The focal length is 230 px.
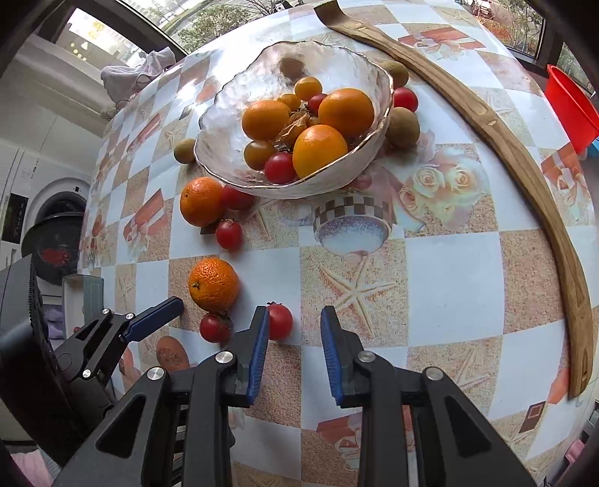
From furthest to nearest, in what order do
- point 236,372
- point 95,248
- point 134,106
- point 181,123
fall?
point 134,106, point 95,248, point 181,123, point 236,372

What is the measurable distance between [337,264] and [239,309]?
0.248 ft

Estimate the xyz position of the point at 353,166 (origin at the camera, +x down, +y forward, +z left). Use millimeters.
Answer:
(-44, 104, -29)

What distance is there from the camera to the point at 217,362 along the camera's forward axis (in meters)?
0.073

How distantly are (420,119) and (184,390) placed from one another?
0.202 metres

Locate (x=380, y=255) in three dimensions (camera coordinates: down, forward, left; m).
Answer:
(0.000, 0.128, -0.051)

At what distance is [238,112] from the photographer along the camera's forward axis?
0.152m

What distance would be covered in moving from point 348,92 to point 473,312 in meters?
0.149

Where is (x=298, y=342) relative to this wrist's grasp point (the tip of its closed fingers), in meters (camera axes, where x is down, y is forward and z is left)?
(0.018, 0.010, -0.002)

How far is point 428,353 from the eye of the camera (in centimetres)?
10.8

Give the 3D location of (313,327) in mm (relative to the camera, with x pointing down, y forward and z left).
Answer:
(44, 137, -12)

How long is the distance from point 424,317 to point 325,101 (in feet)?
0.462

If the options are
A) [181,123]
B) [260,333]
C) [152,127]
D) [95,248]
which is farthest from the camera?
[95,248]

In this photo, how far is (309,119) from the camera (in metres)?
0.130

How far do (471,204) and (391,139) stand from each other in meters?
0.065

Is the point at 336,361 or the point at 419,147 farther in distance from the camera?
the point at 419,147

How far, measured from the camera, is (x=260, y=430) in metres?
0.138

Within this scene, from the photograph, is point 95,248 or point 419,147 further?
point 95,248

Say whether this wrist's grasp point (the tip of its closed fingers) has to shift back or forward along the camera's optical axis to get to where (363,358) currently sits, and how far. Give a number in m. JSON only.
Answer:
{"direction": "back", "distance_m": 0.058}

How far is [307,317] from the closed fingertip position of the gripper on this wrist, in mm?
12

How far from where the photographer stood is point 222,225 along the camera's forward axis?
0.506 ft

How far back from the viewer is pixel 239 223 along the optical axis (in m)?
0.168

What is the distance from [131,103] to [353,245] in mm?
548

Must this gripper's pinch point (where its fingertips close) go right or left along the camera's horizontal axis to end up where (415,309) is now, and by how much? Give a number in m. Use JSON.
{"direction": "right", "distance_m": 0.068}

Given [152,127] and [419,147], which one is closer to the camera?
[419,147]

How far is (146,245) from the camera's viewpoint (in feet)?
0.703

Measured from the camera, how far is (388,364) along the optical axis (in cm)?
6.7
